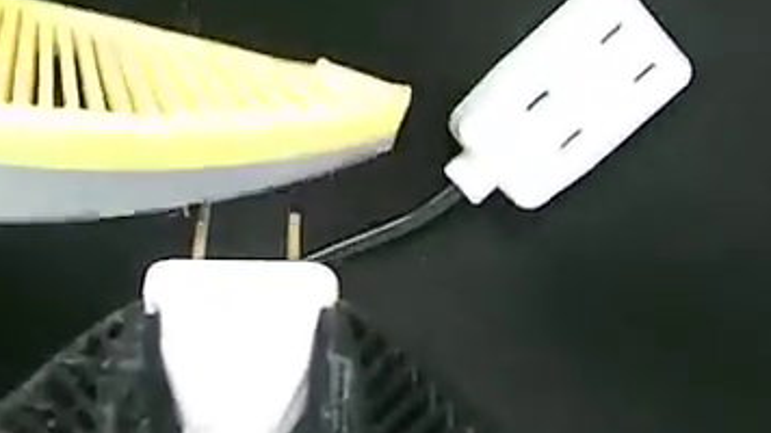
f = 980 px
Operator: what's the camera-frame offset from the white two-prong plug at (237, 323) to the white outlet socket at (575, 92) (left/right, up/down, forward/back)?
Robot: 71 millimetres to the right / 42 millimetres up / 91 millimetres forward
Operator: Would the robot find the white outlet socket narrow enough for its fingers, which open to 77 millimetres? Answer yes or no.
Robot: yes
